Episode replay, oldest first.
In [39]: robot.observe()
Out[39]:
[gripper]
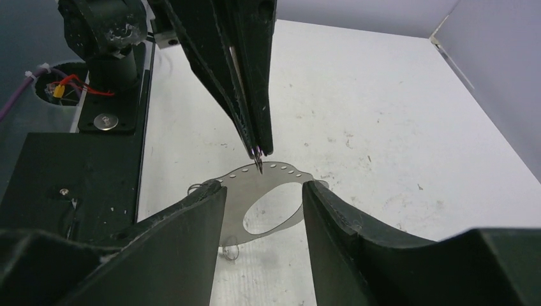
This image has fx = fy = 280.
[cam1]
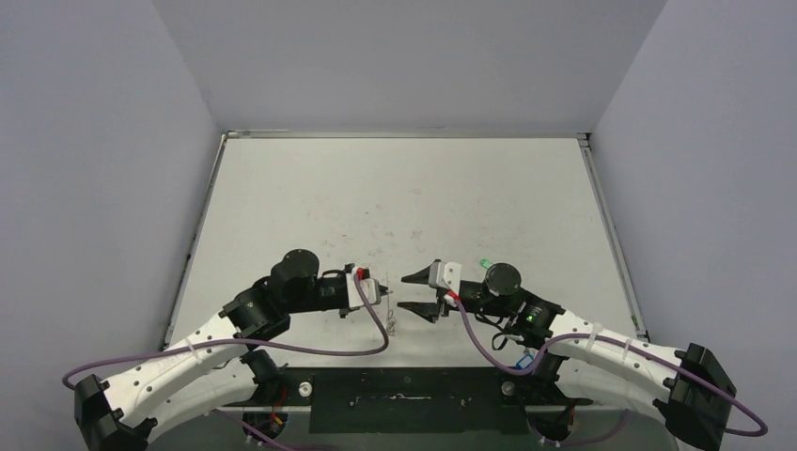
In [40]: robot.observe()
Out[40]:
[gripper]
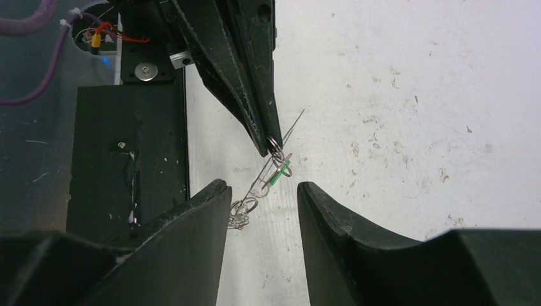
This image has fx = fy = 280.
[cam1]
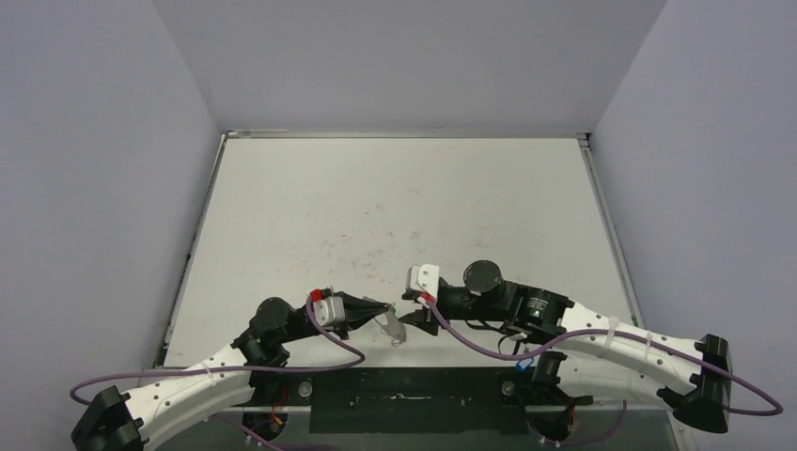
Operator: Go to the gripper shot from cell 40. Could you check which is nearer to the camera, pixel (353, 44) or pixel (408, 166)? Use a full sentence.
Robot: Between pixel (353, 44) and pixel (408, 166), the one that comes first in depth is pixel (408, 166).
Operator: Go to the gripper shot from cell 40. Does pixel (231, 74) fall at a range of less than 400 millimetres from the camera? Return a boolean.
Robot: True
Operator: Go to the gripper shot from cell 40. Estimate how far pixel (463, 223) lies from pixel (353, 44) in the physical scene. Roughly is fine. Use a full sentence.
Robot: The distance from pixel (353, 44) to pixel (463, 223) is 309 millimetres.
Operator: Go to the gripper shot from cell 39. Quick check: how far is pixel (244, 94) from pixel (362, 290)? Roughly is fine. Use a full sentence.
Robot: The estimated distance from pixel (362, 290) to pixel (244, 94) is 110 millimetres.
